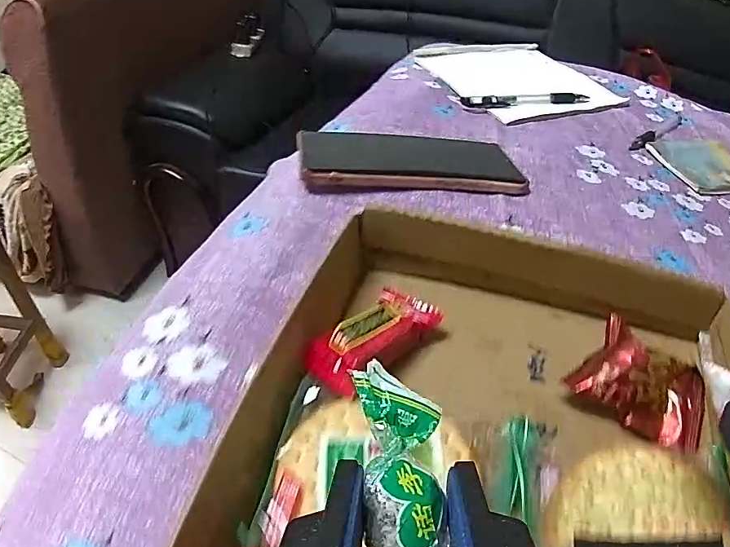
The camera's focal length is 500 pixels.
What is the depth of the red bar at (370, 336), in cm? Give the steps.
Physical size ≈ 2.6 cm
Edges: (355, 315), (390, 364)
Apparent size = √((390 − 355)² + (364 − 315)²) = 60 px
Depth = focal length × physical size / apparent size = 500 × 2.6 / 60 = 21.7 cm
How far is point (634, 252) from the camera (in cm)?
29.7
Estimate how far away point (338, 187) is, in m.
0.315
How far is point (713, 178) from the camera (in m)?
0.379
